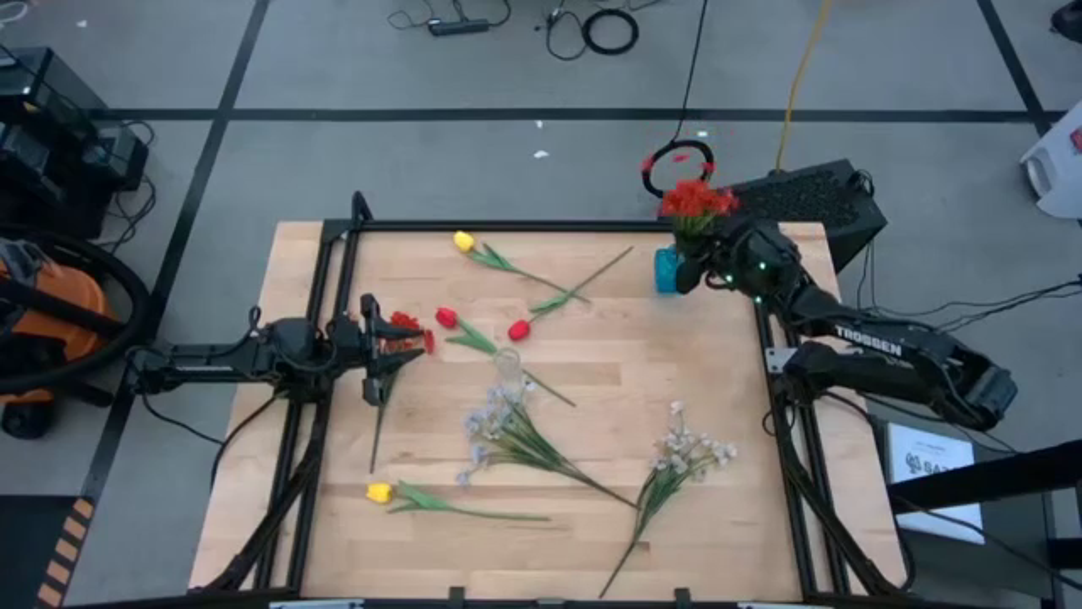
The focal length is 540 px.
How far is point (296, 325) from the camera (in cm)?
79.3
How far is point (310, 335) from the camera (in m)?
0.808
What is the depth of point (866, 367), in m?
0.828
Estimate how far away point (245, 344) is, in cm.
86.5
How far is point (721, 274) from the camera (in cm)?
90.2
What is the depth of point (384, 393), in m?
0.882
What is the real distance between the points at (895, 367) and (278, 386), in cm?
97.8
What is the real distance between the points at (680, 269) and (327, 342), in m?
0.582
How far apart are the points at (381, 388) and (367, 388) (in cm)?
5.7
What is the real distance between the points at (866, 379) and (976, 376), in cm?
13.9
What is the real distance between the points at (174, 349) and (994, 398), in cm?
117.5
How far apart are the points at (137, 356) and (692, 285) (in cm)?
94.7
